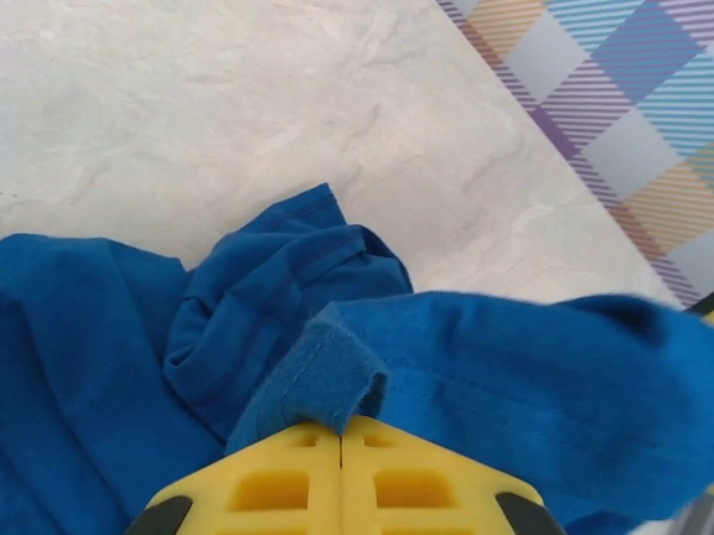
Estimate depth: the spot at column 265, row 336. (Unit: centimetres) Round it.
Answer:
The spot at column 265, row 336 sits about 27 centimetres away.
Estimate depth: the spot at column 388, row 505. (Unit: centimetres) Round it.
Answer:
The spot at column 388, row 505 sits about 7 centimetres away.
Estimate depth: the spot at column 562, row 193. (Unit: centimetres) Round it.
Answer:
The spot at column 562, row 193 sits about 58 centimetres away.
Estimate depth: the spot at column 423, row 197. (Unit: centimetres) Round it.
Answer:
The spot at column 423, row 197 sits about 47 centimetres away.
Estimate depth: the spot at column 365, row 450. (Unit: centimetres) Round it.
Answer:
The spot at column 365, row 450 sits about 8 centimetres away.
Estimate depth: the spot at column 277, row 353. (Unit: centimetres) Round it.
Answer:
The spot at column 277, row 353 sits about 28 centimetres away.
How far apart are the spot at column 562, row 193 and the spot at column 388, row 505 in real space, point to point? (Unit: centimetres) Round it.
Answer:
My estimate is 57 centimetres.
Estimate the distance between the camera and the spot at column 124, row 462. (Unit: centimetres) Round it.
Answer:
It's about 22 centimetres away.
